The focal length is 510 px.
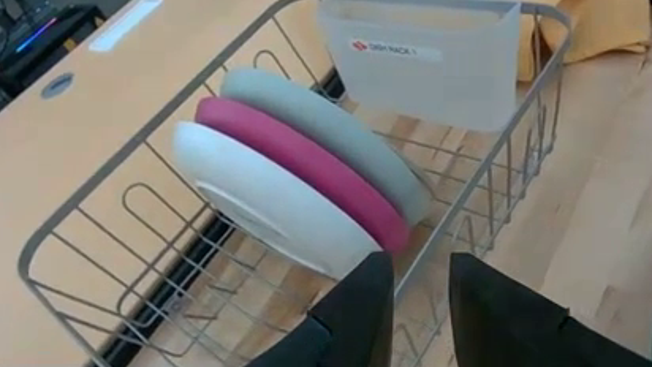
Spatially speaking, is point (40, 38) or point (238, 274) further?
point (40, 38)

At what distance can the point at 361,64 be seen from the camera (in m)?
0.470

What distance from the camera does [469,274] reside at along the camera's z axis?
0.090 meters

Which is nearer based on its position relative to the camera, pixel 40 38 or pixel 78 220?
pixel 78 220

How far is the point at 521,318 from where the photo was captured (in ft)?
0.232

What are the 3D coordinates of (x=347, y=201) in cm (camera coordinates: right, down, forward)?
(1.5, 1.2, 33.9)

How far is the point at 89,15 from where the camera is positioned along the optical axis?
2.184 metres

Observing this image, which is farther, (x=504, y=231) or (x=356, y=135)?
(x=504, y=231)

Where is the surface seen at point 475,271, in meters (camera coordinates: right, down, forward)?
(0.027, 0.016, 0.090)

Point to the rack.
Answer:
(144, 241)

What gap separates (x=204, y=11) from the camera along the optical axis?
1022 millimetres

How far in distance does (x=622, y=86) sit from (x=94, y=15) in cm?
219.1

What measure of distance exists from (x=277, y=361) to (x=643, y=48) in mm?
561

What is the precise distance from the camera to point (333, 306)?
0.078 meters

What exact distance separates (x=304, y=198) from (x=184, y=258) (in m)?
0.267

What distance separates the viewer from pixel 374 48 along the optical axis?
0.445 m

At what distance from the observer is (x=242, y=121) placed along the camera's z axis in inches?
13.47

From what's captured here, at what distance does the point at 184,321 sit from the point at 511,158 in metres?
0.353
